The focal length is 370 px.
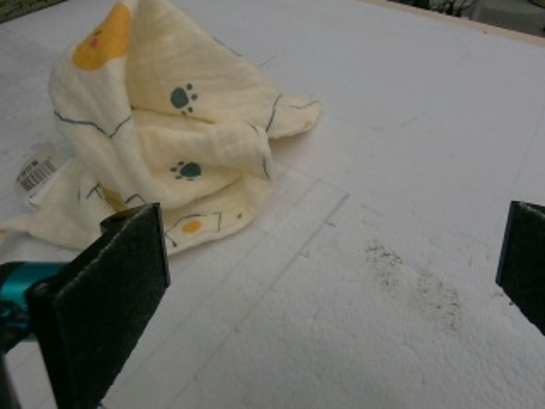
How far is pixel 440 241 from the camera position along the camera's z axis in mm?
182

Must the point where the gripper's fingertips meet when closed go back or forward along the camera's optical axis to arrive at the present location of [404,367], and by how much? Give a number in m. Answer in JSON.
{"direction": "forward", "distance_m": 0.031}

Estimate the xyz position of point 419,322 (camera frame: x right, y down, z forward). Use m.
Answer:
(0.063, 0.050, 0.154)

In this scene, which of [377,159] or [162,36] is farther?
[377,159]

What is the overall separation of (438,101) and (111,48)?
0.711 feet

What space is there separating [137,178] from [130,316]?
0.344 ft

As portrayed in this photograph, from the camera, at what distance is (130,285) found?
79 millimetres

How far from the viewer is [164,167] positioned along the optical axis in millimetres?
192

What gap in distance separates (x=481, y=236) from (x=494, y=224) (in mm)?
12

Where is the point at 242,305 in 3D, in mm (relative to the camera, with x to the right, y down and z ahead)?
(-13, 44, 163)

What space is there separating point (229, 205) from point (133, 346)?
0.418ft

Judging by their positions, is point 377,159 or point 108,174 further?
point 377,159

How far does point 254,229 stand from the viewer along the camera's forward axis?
192 mm

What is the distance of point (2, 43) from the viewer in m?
0.350

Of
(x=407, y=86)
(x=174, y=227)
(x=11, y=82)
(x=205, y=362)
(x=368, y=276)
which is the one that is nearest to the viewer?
(x=205, y=362)

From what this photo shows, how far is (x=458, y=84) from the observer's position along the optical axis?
278 millimetres

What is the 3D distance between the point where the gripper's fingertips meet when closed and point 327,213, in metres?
0.086

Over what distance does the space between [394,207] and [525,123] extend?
0.425ft

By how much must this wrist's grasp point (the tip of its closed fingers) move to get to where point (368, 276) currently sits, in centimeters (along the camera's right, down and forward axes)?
(3.0, 2.7, 5.8)

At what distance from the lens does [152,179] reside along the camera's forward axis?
0.578ft

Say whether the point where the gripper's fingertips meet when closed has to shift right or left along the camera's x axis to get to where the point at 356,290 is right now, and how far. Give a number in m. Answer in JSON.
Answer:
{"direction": "right", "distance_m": 0.023}

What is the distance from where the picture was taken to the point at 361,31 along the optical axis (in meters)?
0.346

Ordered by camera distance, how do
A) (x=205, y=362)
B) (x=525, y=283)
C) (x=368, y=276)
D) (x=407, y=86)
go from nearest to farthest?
(x=525, y=283), (x=205, y=362), (x=368, y=276), (x=407, y=86)

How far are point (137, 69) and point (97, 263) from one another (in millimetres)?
149

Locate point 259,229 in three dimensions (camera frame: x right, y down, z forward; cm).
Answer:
(-0.6, 1.3, 19.2)

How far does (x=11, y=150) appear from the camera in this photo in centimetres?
24.4

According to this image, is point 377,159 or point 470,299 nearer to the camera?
point 470,299
